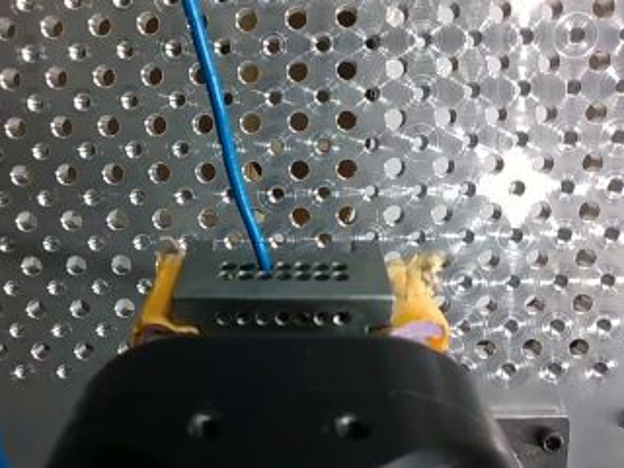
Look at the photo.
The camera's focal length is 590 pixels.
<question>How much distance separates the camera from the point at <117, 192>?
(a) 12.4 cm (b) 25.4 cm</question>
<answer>b</answer>
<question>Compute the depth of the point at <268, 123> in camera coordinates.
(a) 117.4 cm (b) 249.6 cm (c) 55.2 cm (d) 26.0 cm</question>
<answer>d</answer>
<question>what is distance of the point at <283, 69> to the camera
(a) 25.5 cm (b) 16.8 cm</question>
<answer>a</answer>
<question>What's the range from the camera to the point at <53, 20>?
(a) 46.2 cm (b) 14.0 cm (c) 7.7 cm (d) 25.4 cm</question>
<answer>d</answer>
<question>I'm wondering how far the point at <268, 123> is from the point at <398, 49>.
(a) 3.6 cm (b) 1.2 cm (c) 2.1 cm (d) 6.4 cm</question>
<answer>d</answer>
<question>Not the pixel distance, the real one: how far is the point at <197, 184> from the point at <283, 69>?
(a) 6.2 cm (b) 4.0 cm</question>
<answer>a</answer>
